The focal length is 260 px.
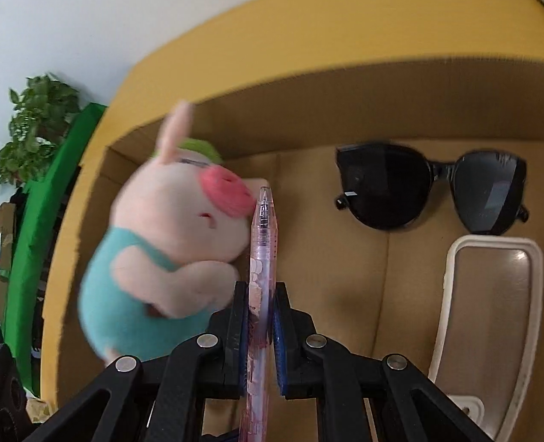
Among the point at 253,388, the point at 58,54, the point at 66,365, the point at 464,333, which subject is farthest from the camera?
the point at 58,54

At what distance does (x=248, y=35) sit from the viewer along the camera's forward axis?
14.53 inches

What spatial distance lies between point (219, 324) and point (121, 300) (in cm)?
7.7

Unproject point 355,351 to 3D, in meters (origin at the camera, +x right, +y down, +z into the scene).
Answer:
(0.054, 0.082, 0.147)

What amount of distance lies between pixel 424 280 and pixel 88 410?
17.4 centimetres

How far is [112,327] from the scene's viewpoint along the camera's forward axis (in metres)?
0.123

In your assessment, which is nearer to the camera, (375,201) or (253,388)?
(253,388)

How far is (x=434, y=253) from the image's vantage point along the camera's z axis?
14.4 cm

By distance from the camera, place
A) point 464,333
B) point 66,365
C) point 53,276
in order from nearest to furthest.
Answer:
point 464,333 → point 66,365 → point 53,276

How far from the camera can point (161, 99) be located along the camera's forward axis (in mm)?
420

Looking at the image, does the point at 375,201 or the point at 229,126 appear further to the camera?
the point at 229,126

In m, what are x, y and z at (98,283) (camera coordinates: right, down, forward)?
(-0.106, 0.039, 0.132)

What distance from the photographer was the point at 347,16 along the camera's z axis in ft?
0.910

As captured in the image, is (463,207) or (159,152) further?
(159,152)

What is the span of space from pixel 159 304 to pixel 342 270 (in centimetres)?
11.7

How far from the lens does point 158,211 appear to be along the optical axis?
0.143 metres

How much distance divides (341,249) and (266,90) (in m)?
0.117

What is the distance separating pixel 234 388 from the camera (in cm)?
6.2

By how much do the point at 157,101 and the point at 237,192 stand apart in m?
0.381

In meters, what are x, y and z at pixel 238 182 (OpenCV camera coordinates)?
(-0.021, -0.025, 0.168)

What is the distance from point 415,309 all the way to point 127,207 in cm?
19.5

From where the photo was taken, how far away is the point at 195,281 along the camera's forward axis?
14.8cm

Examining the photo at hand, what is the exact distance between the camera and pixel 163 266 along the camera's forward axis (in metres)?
0.138
